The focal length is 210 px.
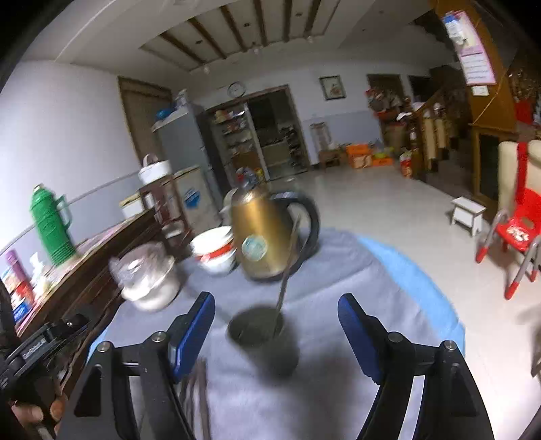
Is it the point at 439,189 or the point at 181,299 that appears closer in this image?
the point at 181,299

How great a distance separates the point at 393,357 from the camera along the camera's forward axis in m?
0.06

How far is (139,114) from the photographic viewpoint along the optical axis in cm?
202.5

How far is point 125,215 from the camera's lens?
5.167 feet

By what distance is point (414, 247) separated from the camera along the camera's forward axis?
1288 millimetres

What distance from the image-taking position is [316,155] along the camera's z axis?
13.892 ft

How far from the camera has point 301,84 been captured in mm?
3495

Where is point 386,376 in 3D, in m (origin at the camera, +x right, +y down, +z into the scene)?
(0.039, 0.047, 0.052)

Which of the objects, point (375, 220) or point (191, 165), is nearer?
point (375, 220)

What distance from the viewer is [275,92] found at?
3.70m

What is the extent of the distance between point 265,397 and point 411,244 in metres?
1.53

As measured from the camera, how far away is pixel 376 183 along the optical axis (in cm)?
266.3

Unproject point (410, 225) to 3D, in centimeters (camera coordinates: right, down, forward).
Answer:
(120.2, -11.9, 154.0)

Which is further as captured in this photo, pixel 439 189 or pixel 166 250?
pixel 439 189

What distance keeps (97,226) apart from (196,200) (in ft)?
3.72

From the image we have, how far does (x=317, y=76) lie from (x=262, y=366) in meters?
4.90

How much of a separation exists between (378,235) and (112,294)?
5.781 ft

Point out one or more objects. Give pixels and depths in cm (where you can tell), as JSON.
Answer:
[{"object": "dark cup", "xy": [257, 329], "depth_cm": 27.3}, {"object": "long-handled utensil", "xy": [287, 270]}, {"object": "green thermos", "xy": [50, 227]}, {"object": "gold kettle", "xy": [260, 237], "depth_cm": 43.1}, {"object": "red chair", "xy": [517, 233]}, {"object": "plastic-covered bowl", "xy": [149, 281], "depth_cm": 44.4}]
